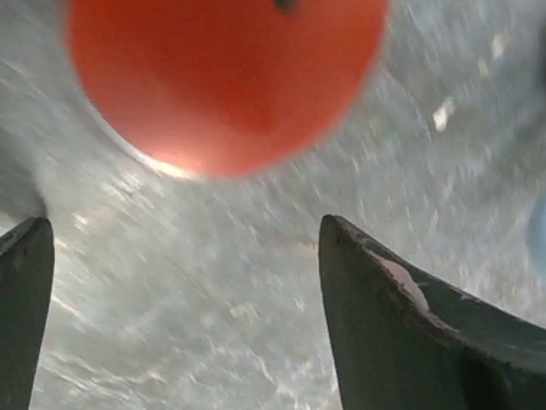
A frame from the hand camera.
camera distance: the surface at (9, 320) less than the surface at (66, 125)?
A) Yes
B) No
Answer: A)
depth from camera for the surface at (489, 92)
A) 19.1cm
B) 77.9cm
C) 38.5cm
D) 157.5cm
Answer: A)
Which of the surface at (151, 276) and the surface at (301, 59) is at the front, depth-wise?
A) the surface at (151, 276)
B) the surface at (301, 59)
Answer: B)
